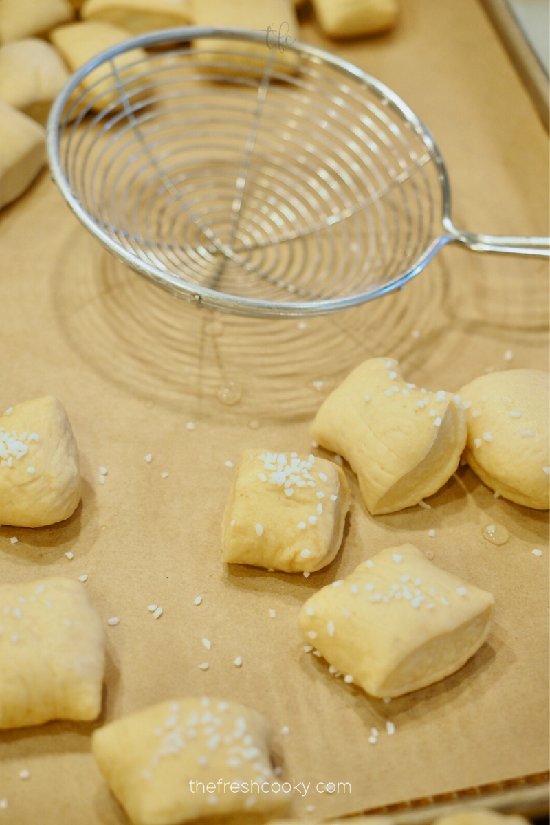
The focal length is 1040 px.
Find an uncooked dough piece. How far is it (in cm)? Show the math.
Pixel: (397, 622)
Endpoints: (301, 627), (491, 614)
Size in the image = √((491 − 301)² + (627 − 614)²) = 190 px
Actual size ≈ 4.5 cm
Depth = focal length × actual size / size in the image = 1040 × 4.5 / 190 = 24.6 cm
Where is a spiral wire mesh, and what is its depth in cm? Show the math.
Pixel: (250, 170)
Endpoints: (52, 121), (438, 223)
Size in the image = √((438 − 52)² + (223 − 121)²) = 399 px
Actual size ≈ 13.3 cm
Depth = focal length × actual size / size in the image = 1040 × 13.3 / 399 = 34.7 cm
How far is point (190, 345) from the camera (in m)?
0.311
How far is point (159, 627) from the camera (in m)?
0.259
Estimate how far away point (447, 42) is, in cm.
40.0
